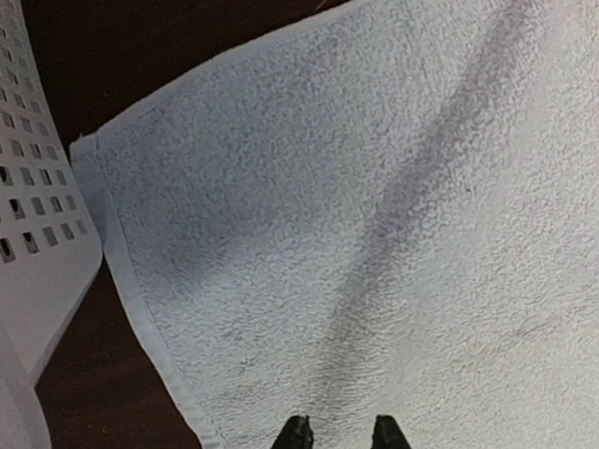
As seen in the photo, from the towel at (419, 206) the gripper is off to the left.
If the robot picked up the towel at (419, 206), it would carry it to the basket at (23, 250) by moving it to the left in the frame.
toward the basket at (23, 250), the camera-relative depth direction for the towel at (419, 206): closer
